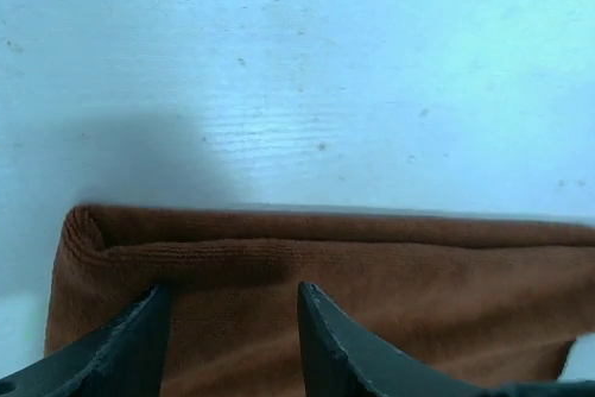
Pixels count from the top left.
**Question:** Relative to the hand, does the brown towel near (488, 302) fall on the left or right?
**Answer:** right

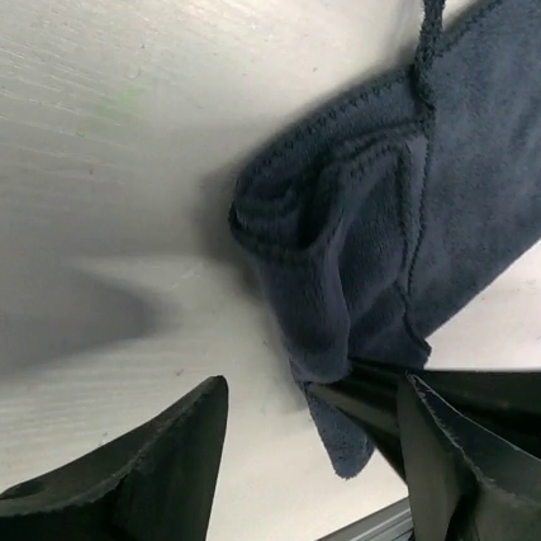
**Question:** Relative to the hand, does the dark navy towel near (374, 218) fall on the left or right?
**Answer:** right

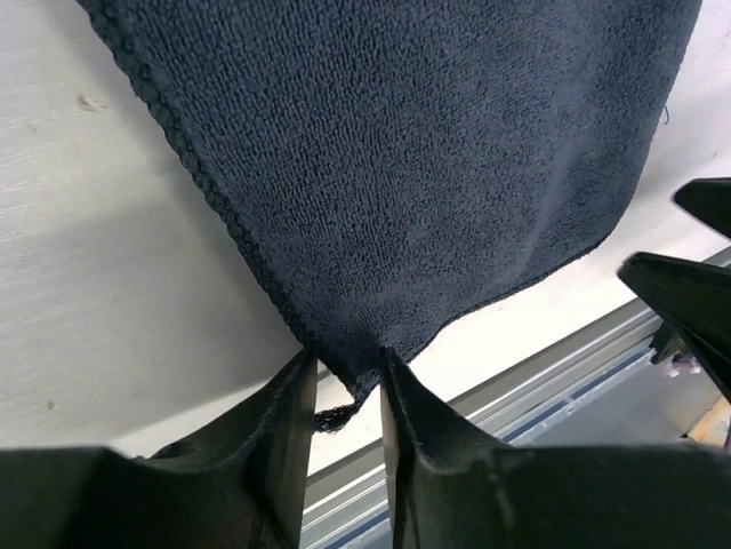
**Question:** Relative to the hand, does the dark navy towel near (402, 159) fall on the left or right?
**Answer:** right

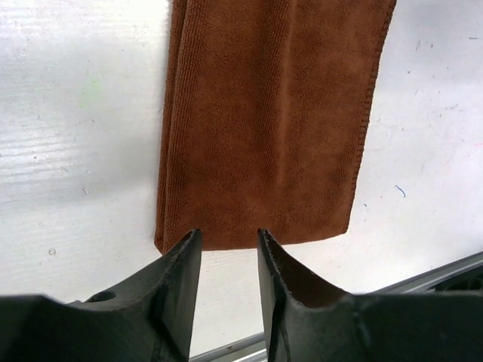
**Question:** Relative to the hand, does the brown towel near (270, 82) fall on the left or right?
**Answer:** right

